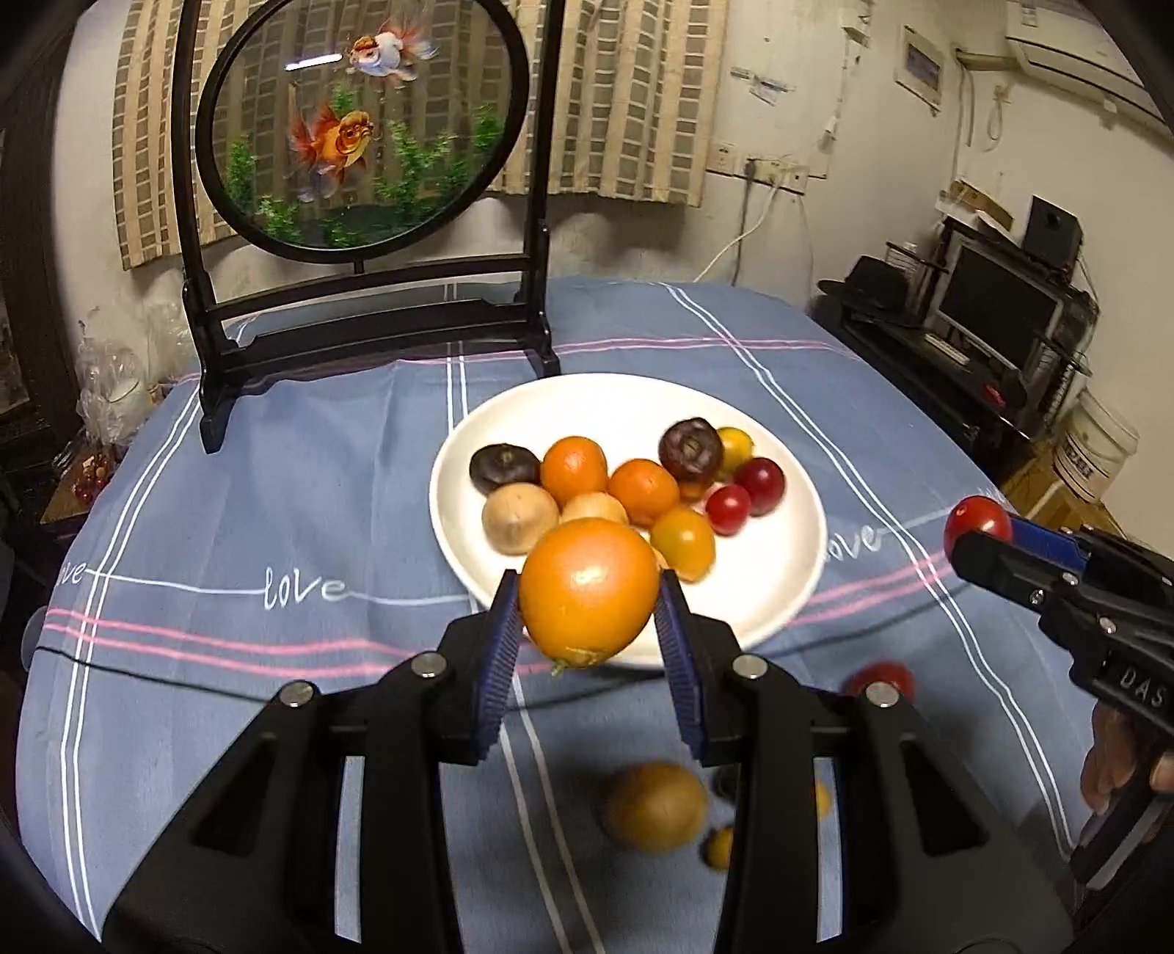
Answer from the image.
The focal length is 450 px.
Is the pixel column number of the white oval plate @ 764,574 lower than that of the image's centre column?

no

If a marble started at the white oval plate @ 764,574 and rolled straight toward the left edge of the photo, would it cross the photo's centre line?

yes

